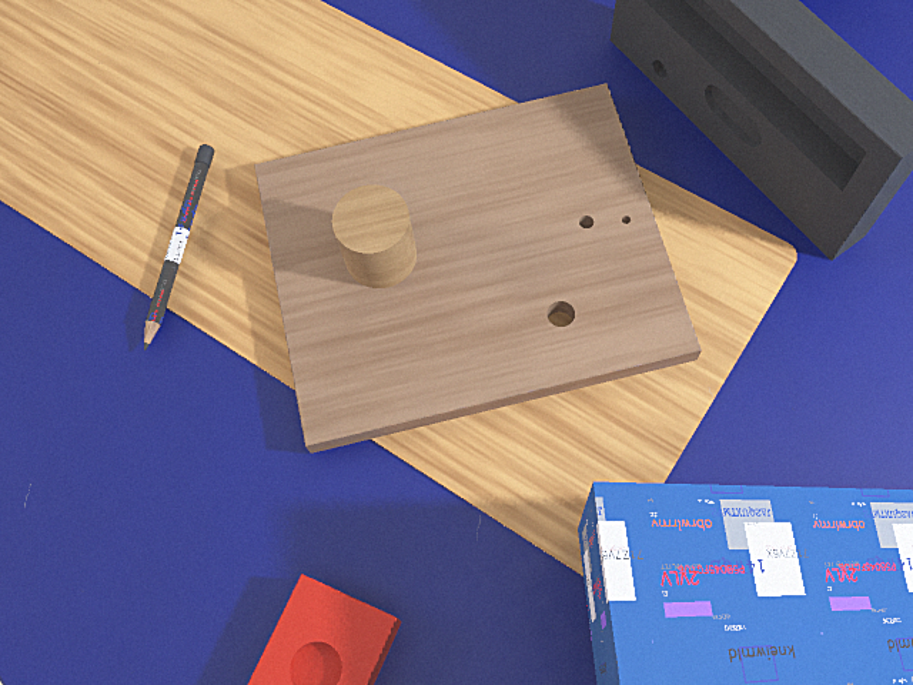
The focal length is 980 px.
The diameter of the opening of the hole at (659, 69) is 12 millimeters.
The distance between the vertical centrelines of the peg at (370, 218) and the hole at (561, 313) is 96 millimeters.
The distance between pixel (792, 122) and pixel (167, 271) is 322 millimeters.
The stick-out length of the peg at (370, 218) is 39 millimeters.
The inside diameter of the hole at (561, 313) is 14 millimeters.
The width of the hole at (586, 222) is 8 millimeters.
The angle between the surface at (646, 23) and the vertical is 0 degrees.
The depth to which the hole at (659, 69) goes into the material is 5 millimeters.
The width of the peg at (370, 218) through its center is 37 millimeters.
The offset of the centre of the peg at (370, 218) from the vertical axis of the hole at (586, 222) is 106 millimeters.
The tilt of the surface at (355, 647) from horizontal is 0 degrees.
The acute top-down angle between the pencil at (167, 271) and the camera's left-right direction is 80 degrees.
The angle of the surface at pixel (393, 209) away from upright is 90 degrees.
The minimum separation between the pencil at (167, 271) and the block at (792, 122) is 231 millimeters.
